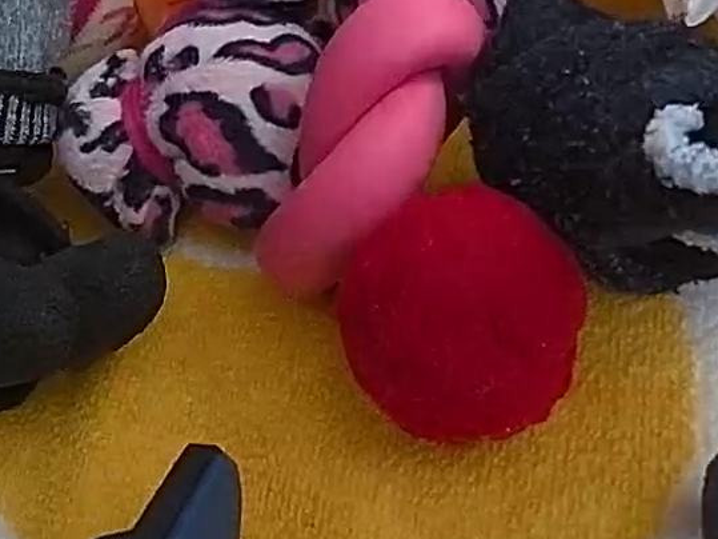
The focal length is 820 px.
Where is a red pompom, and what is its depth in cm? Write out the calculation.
Location: (458, 304)
Endpoints: (376, 231), (553, 407)
Apparent size = sqrt((553 - 376)^2 + (407 - 231)^2) = 250 px
Physical size: about 4.0 cm
Distance from the camera = focal length * physical size / apparent size = 820 * 4.0 / 250 = 13.1 cm
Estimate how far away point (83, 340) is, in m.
0.136
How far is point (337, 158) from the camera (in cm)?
13.9
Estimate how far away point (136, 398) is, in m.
0.158
